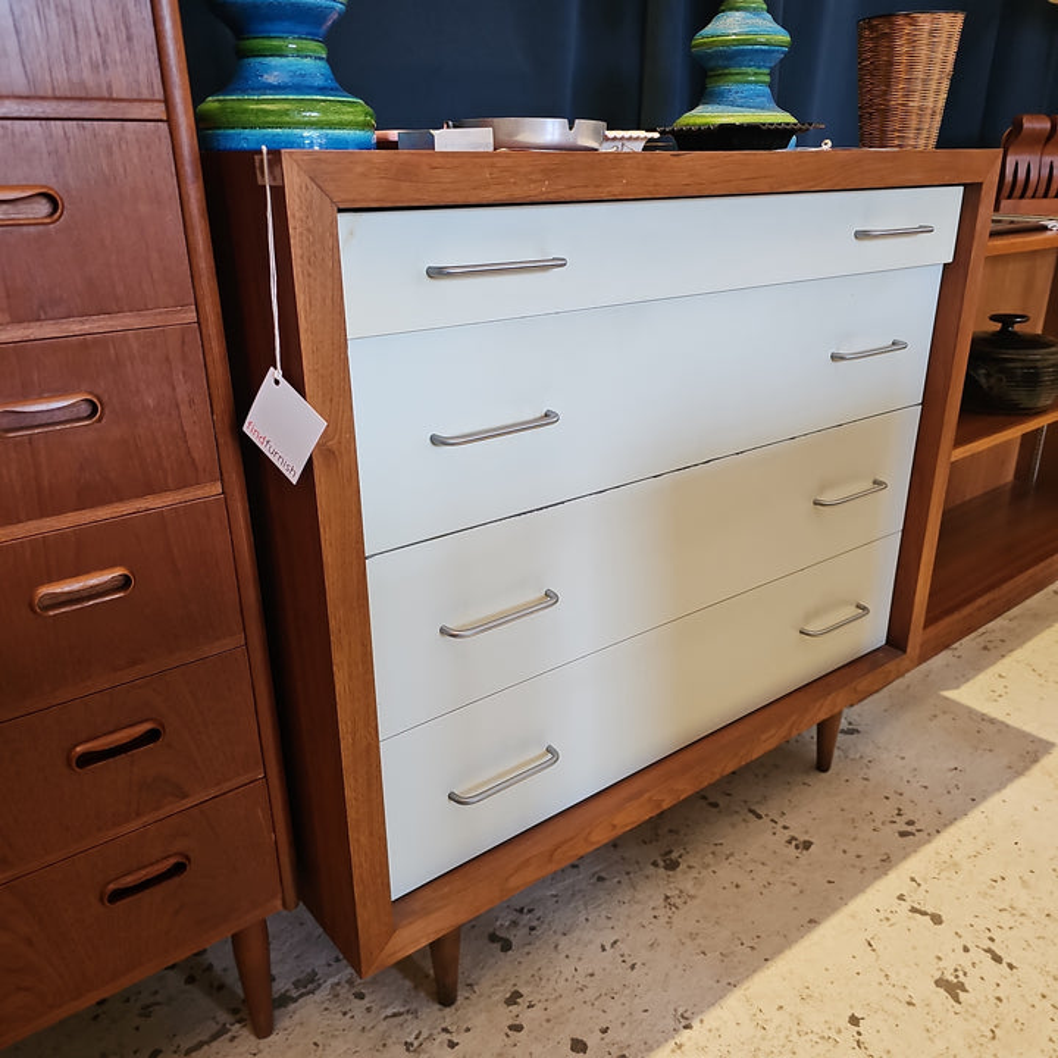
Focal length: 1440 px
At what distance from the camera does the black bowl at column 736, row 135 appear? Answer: Depth: 177.5 cm.
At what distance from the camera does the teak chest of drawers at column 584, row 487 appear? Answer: Depth: 165.0 cm.
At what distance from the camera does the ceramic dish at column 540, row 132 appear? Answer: Depth: 163.5 cm.
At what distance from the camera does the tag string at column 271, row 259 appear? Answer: Depth: 137.4 cm.
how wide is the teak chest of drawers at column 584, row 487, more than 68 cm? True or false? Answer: True
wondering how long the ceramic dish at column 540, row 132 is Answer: around 17.1 cm
